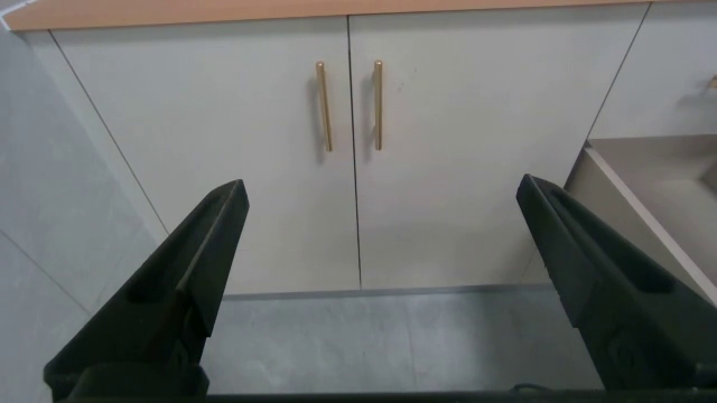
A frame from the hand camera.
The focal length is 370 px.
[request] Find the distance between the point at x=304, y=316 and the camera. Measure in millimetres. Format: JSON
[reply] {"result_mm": 1037}
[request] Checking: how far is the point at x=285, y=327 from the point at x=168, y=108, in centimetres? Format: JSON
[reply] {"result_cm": 67}
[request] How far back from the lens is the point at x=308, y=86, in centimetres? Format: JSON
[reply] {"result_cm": 55}
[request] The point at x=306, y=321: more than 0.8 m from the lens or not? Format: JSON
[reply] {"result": true}
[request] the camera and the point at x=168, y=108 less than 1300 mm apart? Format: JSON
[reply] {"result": true}
